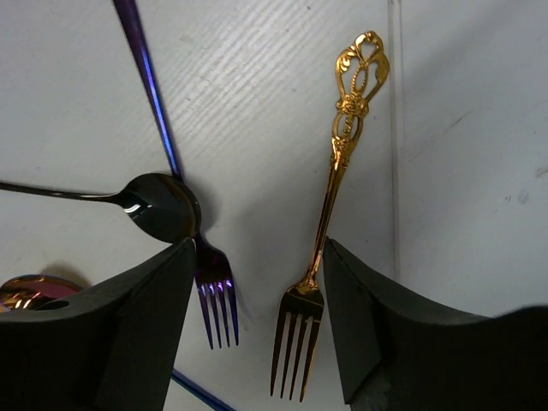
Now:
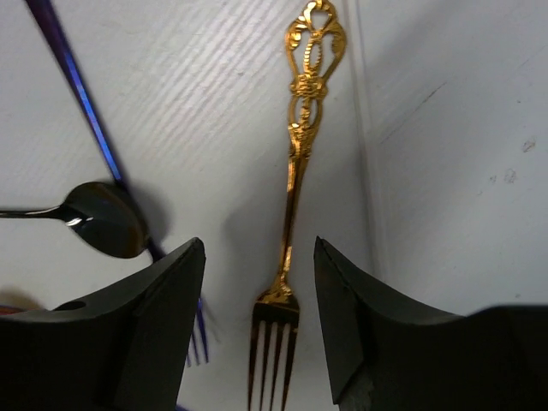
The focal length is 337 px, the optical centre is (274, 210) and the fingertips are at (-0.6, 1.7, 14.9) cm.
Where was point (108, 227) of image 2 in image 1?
[165, 214]
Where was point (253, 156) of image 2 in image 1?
[296, 161]
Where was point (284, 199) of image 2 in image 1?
[321, 201]
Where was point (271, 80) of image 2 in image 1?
[320, 97]
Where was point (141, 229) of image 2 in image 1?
[195, 218]
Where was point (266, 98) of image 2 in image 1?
[314, 112]
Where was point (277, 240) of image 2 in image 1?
[311, 238]
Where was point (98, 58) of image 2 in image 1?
[172, 66]
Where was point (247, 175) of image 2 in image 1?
[290, 177]
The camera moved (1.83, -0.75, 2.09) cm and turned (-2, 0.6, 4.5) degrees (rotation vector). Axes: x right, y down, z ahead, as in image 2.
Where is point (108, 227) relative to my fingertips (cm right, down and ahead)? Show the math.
Same point in image 1: (165, 214)
Lens distortion: small
Corrected for the turn = (165, 214) rotated by (2, -0.6, -4.5) degrees = (161, 211)
Parallax in x = 161 - 108 = 53 px
Pixels from centre = 161 - 274 = -113 px
Depth = (focal length * move right - pixels from centre * move ahead) / parallax = (337 * 1.83 - (-113) * 2.09) / 53 = (616.71 - (-236.17)) / 53 = 852.88 / 53 = 16.1 cm
Right of the camera = (x - centre x) * depth / focal length = (108 - 274) * 16.1 / 337 = -7.9 cm
Down from the camera = (y - centre y) * depth / focal length = (227 - 210) * 16.1 / 337 = 0.8 cm
Offset = (right, down, depth) - fingertips = (-7.9, 0.8, 16.1) - (-0.6, 1.7, 14.9) = (-7.3, -0.9, 1.2) cm
Would closing now pinch that exact spot? no
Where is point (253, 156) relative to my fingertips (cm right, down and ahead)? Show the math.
Same point in image 1: (296, 161)
Lens distortion: small
Corrected for the turn = (296, 161) rotated by (2, -0.6, -4.5) degrees = (288, 148)
Parallax in x = 288 - 253 = 35 px
Pixels from centre = 288 - 274 = 14 px
Depth = (focal length * move right - pixels from centre * move ahead) / parallax = (337 * 1.83 - 14 * 2.09) / 35 = (616.71 - 29.26) / 35 = 587.45 / 35 = 16.8 cm
Right of the camera = (x - centre x) * depth / focal length = (253 - 274) * 16.8 / 337 = -1.0 cm
Down from the camera = (y - centre y) * depth / focal length = (156 - 210) * 16.8 / 337 = -2.7 cm
Offset = (right, down, depth) - fingertips = (-1.0, -2.7, 16.8) - (-0.6, 1.7, 14.9) = (-0.4, -4.4, 1.9) cm
Would closing now pinch that exact spot? no
